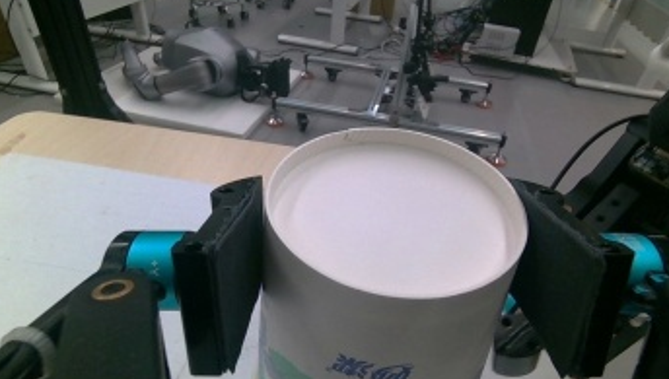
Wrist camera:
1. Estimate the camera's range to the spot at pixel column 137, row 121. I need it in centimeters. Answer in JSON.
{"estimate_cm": 168}
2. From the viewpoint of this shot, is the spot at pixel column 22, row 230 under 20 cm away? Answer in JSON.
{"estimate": false}
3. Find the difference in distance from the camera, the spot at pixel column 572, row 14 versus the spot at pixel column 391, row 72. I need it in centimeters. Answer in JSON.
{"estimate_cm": 134}
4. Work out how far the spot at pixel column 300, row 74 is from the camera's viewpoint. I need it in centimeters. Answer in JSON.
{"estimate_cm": 214}
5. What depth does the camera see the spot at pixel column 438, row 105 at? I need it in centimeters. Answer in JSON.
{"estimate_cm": 202}
